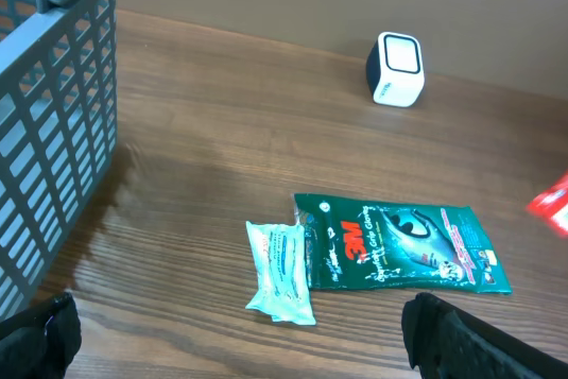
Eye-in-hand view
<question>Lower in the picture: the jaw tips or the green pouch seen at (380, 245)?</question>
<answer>In the picture, the jaw tips appear lower than the green pouch seen at (380, 245).</answer>
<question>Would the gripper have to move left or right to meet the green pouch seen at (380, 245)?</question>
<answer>For the green pouch seen at (380, 245), it's right.</answer>
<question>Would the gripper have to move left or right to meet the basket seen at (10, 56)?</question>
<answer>For the basket seen at (10, 56), it's left.</answer>
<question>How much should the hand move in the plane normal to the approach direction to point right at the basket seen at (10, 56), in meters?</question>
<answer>It's 0.14 m left and 0.05 m up.</answer>
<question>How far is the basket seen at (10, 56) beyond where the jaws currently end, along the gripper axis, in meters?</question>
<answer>Around 0.15 m forward.</answer>
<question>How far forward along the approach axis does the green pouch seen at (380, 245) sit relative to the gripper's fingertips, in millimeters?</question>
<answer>313 mm from the fingertips.</answer>
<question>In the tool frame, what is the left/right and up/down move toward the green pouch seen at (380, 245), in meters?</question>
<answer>You'd move 0.18 m right and 0.20 m down.</answer>
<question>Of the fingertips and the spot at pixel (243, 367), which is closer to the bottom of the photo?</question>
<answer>The spot at pixel (243, 367) is closer to the bottom edge than the fingertips.</answer>
